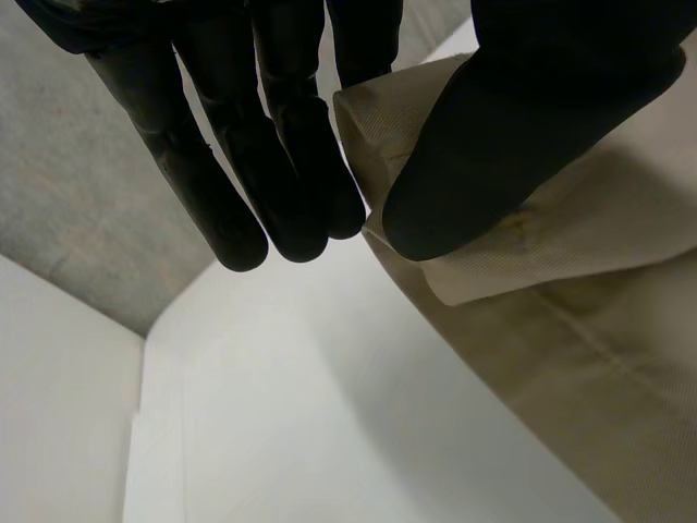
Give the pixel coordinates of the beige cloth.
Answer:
[577,328]

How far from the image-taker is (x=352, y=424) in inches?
10.25

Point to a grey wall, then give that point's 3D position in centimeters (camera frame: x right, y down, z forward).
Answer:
(76, 207), at (-32.3, -6.8, 50.2)

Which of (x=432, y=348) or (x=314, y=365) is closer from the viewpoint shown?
(x=432, y=348)

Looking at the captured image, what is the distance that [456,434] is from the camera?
21.6cm

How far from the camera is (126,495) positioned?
36.5cm

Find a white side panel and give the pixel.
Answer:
[54, 437]

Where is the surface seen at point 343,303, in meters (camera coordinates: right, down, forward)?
(-0.005, 0.031, 0.342)

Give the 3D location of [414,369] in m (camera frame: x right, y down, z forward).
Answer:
(0.039, 0.063, 0.256)

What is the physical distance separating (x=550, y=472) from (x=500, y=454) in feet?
0.07

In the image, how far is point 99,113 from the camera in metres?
0.47

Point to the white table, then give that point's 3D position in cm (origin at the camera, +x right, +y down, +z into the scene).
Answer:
(326, 426), at (-1.5, 10.3, 27.2)

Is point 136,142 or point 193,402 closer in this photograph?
point 193,402

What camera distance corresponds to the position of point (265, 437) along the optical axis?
301 mm

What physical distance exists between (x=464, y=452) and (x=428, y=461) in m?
0.02

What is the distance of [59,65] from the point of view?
1.442ft

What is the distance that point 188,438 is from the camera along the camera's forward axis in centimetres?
35.9

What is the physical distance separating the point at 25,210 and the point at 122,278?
0.13 meters

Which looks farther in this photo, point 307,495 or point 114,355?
point 114,355

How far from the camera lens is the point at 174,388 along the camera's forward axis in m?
0.43

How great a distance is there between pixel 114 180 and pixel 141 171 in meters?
0.03
